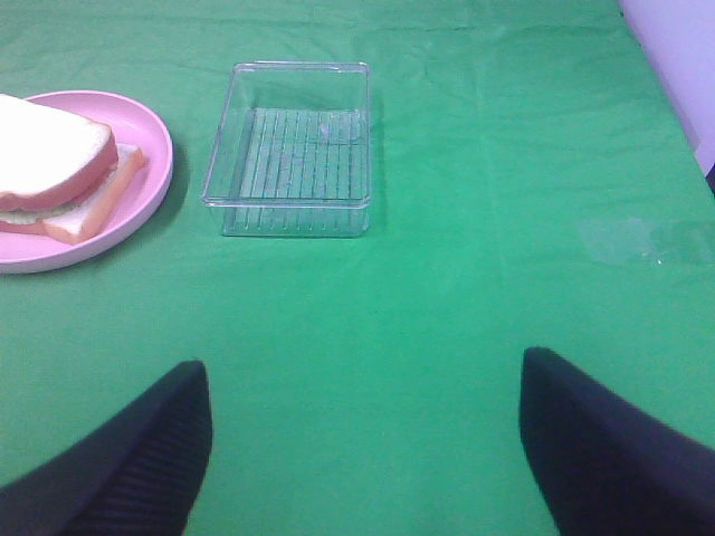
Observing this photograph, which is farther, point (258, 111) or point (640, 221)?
point (258, 111)

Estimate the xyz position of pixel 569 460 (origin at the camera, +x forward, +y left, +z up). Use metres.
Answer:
(0.098, -0.037, -0.037)

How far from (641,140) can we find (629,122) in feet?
0.09

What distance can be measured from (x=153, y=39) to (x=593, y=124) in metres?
0.50

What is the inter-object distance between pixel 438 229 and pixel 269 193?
152mm

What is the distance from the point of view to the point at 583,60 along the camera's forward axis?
0.64 m

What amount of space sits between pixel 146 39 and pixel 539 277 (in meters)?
0.51

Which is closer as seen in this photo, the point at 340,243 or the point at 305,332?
the point at 305,332

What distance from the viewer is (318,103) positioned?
1.895ft

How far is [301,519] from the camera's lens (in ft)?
1.07

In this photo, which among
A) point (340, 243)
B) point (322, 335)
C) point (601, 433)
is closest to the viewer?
point (601, 433)

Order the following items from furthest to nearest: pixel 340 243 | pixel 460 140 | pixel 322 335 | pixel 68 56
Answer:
pixel 68 56 > pixel 460 140 > pixel 340 243 > pixel 322 335

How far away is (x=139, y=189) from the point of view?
0.49 meters

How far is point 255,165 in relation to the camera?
1.705ft

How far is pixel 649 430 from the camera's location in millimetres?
84

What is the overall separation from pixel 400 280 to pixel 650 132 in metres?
0.32

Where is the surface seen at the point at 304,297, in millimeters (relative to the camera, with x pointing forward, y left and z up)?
(426, 40, -38)

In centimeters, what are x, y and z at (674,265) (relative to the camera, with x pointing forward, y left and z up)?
(45.3, -25.6, -1.4)

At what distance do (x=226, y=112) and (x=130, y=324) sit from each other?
0.684 ft

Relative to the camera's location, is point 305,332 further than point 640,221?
No

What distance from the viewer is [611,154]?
53.9 cm

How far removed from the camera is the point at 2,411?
36.6cm

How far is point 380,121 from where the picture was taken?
1.854 feet
